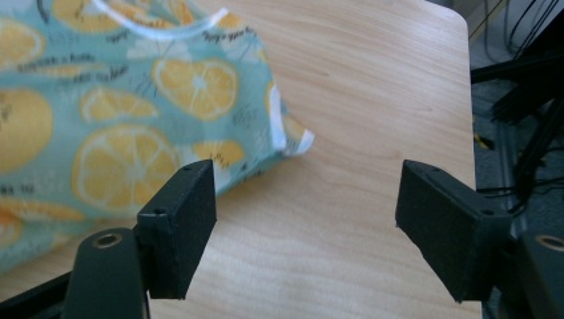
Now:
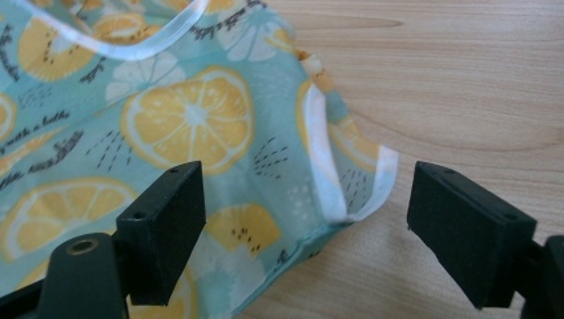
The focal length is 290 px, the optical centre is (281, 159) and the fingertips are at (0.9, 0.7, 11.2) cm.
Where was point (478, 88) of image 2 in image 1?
[363, 121]
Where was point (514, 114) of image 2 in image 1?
[378, 139]
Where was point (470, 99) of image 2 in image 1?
[357, 125]
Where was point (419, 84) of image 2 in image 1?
[332, 111]
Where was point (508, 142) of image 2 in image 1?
[373, 152]
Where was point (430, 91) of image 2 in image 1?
[337, 116]
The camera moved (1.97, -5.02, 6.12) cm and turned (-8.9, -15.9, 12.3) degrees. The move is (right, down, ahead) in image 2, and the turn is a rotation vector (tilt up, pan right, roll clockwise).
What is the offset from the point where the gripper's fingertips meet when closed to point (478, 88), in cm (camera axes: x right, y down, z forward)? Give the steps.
Match in image 1: (363, 121)
Lens distortion: small
Without the rotation = (363, 121) rotated by (8.9, 15.9, -12.3) degrees = (447, 36)
Disparity in y = 36 - 88 = -52 px
Pixels from centre = 36 - 159 = -123 px
Depth = (focal length * move down - pixels from centre * move ahead) / disparity = (290 * (-5.02) - (-123) * 6.12) / (-52) = (-1455.8 - (-752.76)) / (-52) = -703.04 / (-52) = 13.5 cm
Right of the camera = (x - centre x) * depth / focal length = (478 - 281) * 13.5 / 290 = 9.2 cm
Down from the camera = (y - centre y) * depth / focal length = (88 - 159) * 13.5 / 290 = -3.3 cm
From the fingertips = (right, down, depth) - fingertips = (9.2, -3.3, 13.5) - (0.9, 0.7, 11.2) = (8.3, -4.0, 2.3) cm
Would the fingertips close on that exact spot? no
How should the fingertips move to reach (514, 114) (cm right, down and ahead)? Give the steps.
Match in image 1: (378, 139)
Lens distortion: small
Without the rotation = (378, 139) rotated by (8.9, 15.9, -12.3) degrees = (470, 53)
Disparity in y = 53 - 114 = -61 px
Pixels from centre = 53 - 159 = -106 px
Depth = (focal length * move down - pixels from centre * move ahead) / disparity = (290 * (-5.02) - (-106) * 6.12) / (-61) = (-1455.8 - (-648.72)) / (-61) = -807.08 / (-61) = 13.2 cm
Right of the camera = (x - centre x) * depth / focal length = (514 - 281) * 13.2 / 290 = 10.6 cm
Down from the camera = (y - centre y) * depth / focal length = (114 - 159) * 13.2 / 290 = -2.0 cm
From the fingertips = (right, down, depth) - fingertips = (10.6, -2.0, 13.2) - (0.9, 0.7, 11.2) = (9.7, -2.7, 2.0) cm
Would the fingertips close on that exact spot? no
